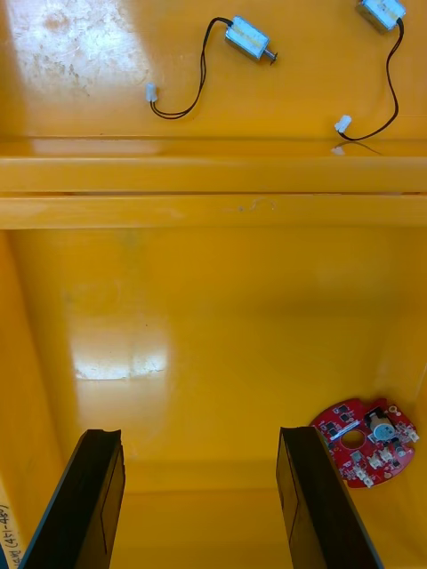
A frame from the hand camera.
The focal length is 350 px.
The camera sees the circuit board at (x=364, y=442) at a depth of 29.1 cm.
Comparing the spot at pixel (x=407, y=64) and the spot at pixel (x=32, y=457), the more distant object is the spot at pixel (x=32, y=457).
From the viewpoint of this photo, the spot at pixel (x=204, y=146) is 19.6 cm away.
